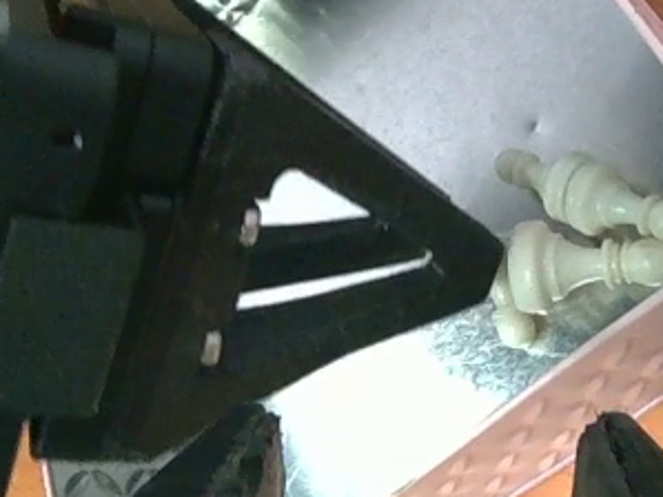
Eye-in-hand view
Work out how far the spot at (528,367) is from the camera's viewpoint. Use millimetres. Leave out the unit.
192
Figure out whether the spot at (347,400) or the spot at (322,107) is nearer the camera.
spot at (322,107)
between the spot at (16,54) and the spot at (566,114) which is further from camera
spot at (566,114)
